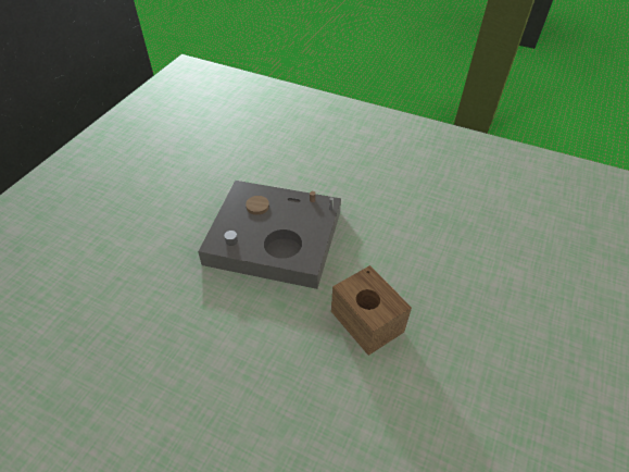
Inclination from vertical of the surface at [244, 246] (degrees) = 90
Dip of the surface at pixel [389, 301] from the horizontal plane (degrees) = 0
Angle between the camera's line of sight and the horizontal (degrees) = 48
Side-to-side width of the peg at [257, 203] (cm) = 3.1
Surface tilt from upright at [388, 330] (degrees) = 0
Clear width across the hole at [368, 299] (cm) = 2.7
